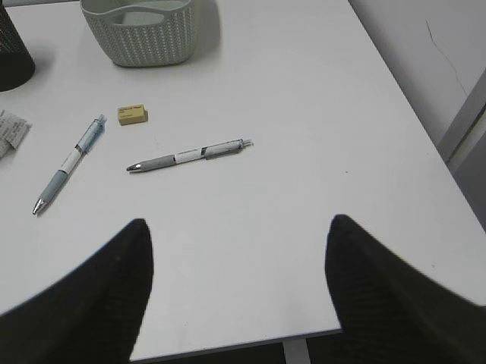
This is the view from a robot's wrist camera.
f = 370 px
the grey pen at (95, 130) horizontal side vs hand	Left
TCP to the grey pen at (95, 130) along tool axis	33.3 centimetres
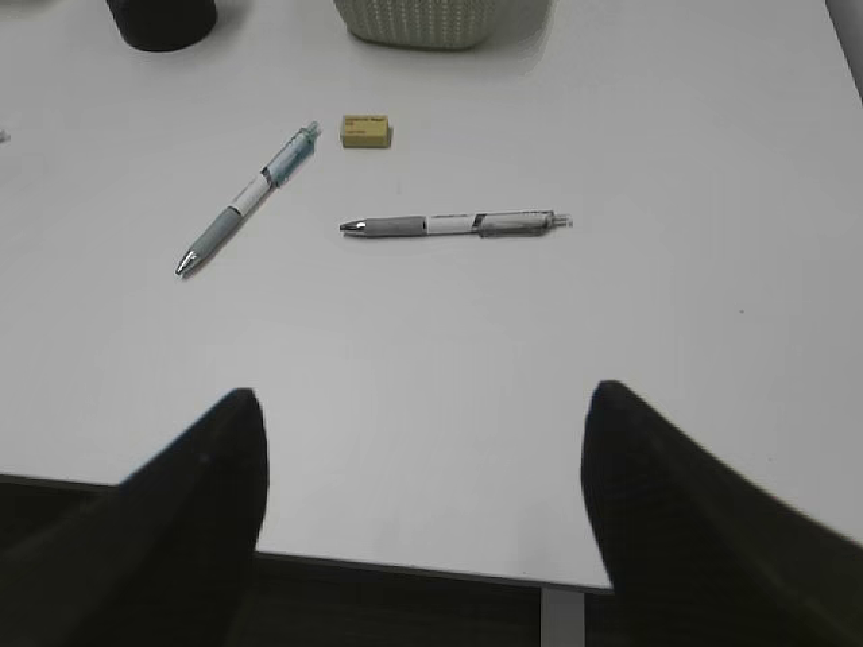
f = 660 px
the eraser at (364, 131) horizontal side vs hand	Left
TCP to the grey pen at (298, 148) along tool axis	35.6 centimetres
